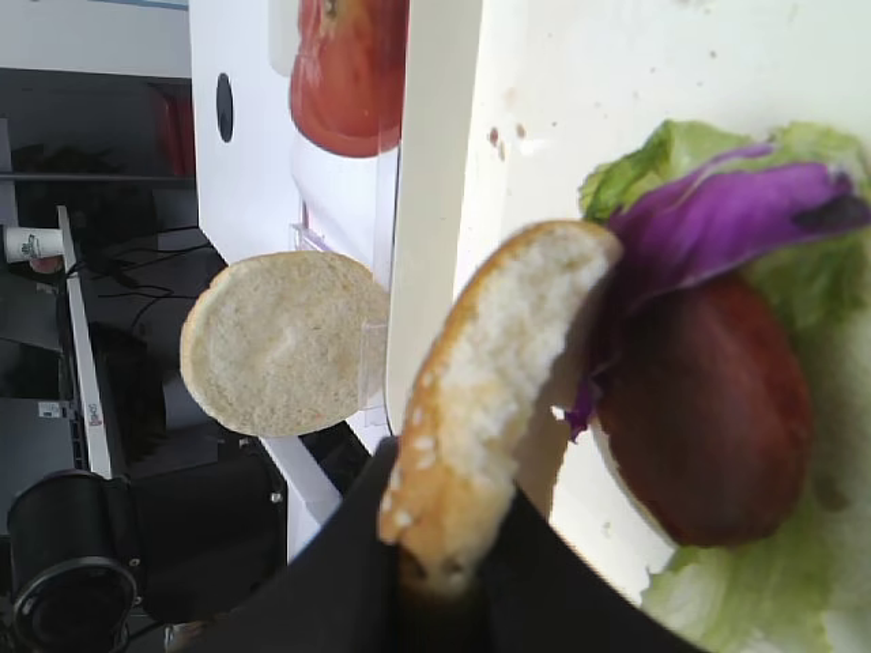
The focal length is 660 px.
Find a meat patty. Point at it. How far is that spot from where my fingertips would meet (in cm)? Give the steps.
Where the fingertips would meet: pixel (438, 489), depth ≈ 11.9 cm
Meat patty: pixel (705, 404), depth ≈ 12.3 cm
Ahead = object depth − fingertip depth = 12.3 − 11.9 = 0.4 cm
Right of the fingertips ≈ 4.9 cm
Down from the fingertips ≈ -1.5 cm
Distance = √(ahead² + right² + down²) = √(0.4² + 4.9² + (-1.5)²) = 5.1 cm
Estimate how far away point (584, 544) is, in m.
0.213
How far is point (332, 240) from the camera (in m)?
0.383
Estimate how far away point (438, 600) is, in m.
0.078
